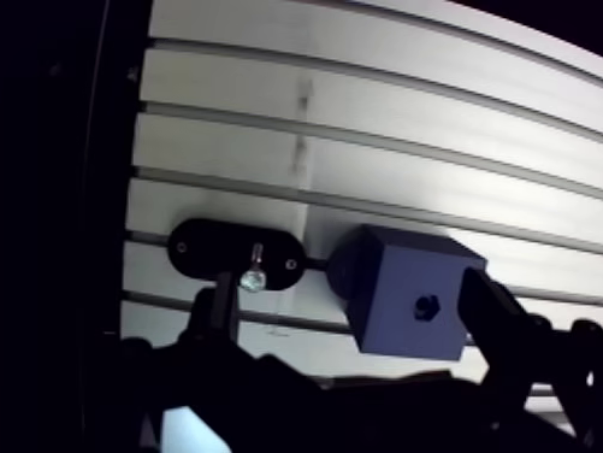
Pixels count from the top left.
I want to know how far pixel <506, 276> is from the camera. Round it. approximately 37 centimeters
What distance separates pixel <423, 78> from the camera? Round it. approximately 33 centimeters
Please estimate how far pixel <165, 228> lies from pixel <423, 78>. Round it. approximately 23 centimeters
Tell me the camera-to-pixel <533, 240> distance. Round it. approximately 37 centimeters
